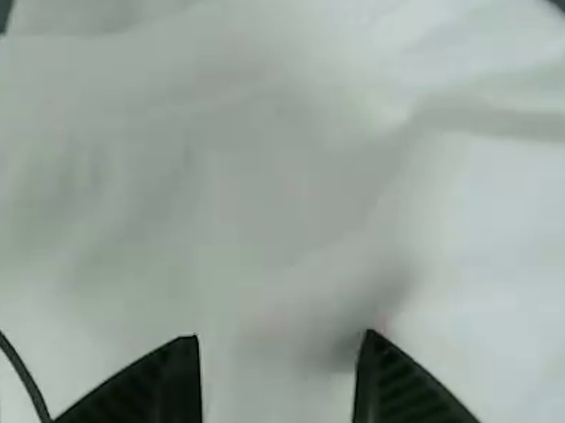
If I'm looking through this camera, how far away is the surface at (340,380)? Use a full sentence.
The surface at (340,380) sits 135 millimeters from the camera.
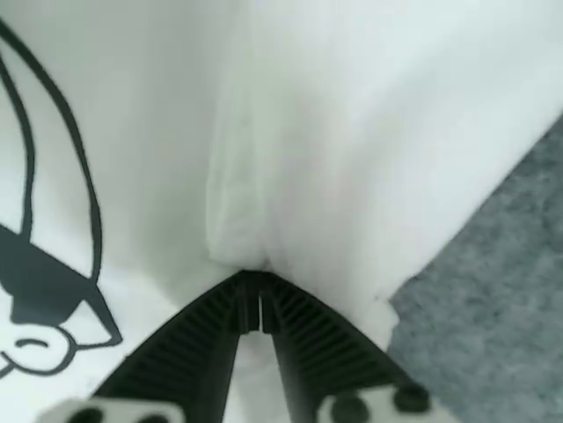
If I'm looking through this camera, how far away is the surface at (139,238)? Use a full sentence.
The surface at (139,238) sits 148 millimeters from the camera.
